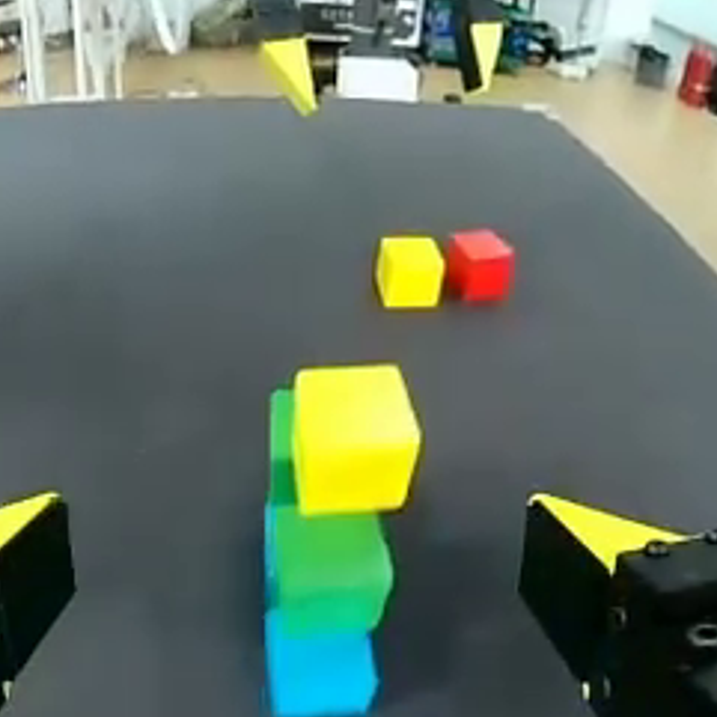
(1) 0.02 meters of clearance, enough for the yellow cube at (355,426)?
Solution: No.
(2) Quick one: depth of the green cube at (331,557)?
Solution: About 0.159 meters.
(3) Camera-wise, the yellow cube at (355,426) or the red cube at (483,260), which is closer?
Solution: The yellow cube.
